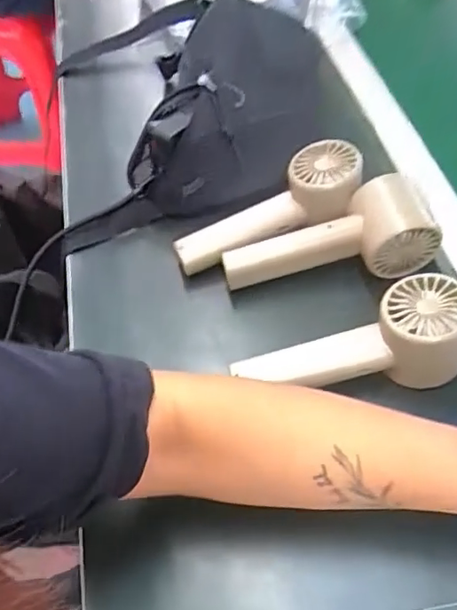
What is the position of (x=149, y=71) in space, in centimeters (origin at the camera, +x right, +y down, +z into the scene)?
(-10.5, -28.9, 75.0)

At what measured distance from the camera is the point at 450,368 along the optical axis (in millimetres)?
389

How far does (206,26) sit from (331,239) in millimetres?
348

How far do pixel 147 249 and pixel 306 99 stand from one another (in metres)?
0.255

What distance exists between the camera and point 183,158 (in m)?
0.494

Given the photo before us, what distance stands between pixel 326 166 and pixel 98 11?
559 millimetres

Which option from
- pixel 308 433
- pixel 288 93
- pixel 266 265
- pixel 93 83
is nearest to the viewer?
pixel 308 433

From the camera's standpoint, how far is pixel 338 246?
452mm

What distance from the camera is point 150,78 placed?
747mm

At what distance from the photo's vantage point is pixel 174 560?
32.3 centimetres

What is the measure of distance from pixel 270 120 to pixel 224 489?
1.522 feet

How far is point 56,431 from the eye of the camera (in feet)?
0.725

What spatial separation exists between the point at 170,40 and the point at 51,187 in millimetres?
263

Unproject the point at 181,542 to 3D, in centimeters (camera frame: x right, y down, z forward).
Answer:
(-3.0, 15.0, 32.9)

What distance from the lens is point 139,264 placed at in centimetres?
53.5

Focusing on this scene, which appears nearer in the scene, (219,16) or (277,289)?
(277,289)

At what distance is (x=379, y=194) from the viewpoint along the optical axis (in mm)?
451

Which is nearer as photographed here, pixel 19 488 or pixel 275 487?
pixel 19 488

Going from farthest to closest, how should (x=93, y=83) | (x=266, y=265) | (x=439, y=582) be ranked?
(x=93, y=83)
(x=266, y=265)
(x=439, y=582)

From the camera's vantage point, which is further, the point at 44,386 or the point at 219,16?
the point at 219,16

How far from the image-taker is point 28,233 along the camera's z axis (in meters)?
0.822

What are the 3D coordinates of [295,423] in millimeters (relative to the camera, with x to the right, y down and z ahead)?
(34, 62, 283)
